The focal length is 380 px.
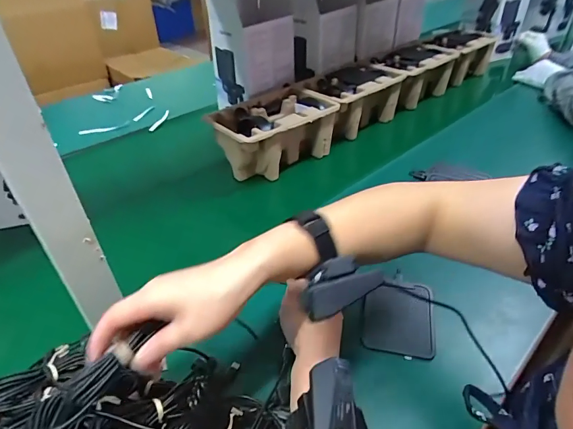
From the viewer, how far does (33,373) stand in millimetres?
343

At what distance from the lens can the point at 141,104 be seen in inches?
42.37

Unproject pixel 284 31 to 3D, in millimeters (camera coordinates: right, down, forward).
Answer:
(-5, -363, 755)

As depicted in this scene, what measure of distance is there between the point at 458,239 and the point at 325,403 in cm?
19.4

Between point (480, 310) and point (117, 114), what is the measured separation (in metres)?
1.036

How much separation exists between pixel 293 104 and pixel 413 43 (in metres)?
0.490

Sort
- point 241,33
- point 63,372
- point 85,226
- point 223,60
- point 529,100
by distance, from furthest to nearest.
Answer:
point 529,100 > point 223,60 > point 241,33 > point 63,372 > point 85,226

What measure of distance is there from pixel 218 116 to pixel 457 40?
732 mm

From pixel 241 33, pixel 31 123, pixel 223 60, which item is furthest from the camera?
pixel 223 60

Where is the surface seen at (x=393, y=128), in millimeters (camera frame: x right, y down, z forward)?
(253, -203, 899)

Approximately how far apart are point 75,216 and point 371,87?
0.640 metres

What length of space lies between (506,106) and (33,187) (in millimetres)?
1002

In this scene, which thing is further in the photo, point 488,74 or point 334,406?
point 488,74

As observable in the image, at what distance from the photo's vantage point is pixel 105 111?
1.087 meters

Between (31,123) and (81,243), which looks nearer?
(31,123)

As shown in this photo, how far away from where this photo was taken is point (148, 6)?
2343mm

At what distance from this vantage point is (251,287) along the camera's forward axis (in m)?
0.298

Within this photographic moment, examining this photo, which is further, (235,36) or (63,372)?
(235,36)

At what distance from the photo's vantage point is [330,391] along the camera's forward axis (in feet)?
0.971

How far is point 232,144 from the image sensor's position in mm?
654

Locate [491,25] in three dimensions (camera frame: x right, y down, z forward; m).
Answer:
(0.585, -0.538, 1.084)

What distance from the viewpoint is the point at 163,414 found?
32.3 cm

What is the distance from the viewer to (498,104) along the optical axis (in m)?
0.935
